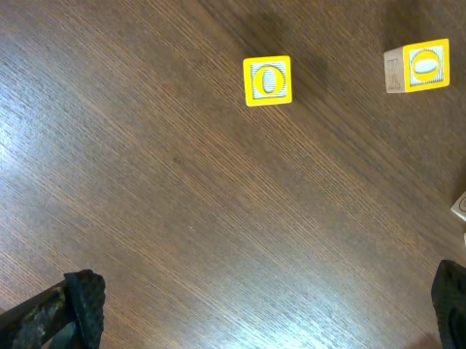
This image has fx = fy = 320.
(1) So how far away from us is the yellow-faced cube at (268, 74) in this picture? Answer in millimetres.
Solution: The depth is 206 mm.
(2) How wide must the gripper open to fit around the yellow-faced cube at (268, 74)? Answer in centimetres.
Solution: Looks like 3.0 cm.
